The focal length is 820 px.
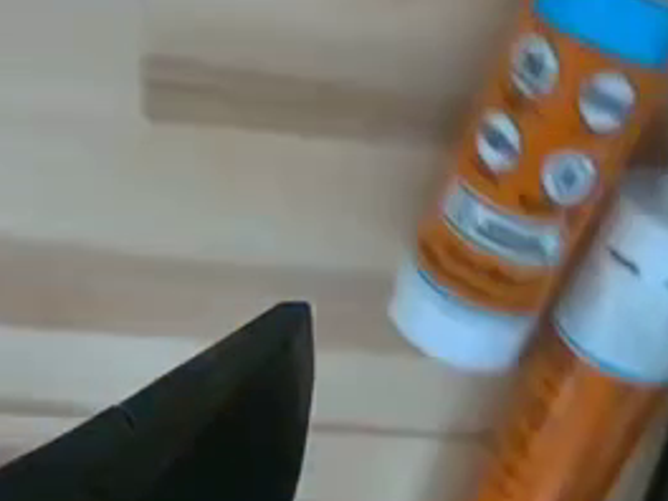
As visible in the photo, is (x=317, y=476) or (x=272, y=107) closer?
(x=272, y=107)

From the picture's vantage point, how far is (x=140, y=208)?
0.300m

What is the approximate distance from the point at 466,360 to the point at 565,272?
47mm

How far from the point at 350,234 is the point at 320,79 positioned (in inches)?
2.44

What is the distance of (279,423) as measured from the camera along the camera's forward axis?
0.092 meters

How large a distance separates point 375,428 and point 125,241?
0.133m

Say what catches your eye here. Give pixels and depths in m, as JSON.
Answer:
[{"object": "tubes", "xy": [552, 163], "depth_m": 0.229}]

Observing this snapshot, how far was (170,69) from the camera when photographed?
26.9cm

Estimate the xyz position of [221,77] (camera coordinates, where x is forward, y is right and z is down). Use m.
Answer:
(0.270, -0.036, -0.057)

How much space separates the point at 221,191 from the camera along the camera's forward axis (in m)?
0.295

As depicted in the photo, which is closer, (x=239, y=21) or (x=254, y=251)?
(x=239, y=21)

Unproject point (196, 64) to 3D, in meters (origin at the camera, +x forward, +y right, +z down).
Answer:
(0.268, -0.044, -0.061)

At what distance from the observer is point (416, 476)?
37.5cm

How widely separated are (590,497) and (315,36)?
0.658 feet

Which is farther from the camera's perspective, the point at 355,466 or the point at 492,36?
the point at 355,466

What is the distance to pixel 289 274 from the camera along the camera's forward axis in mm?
314

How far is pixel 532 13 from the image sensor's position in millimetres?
217

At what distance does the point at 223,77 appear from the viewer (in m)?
0.270
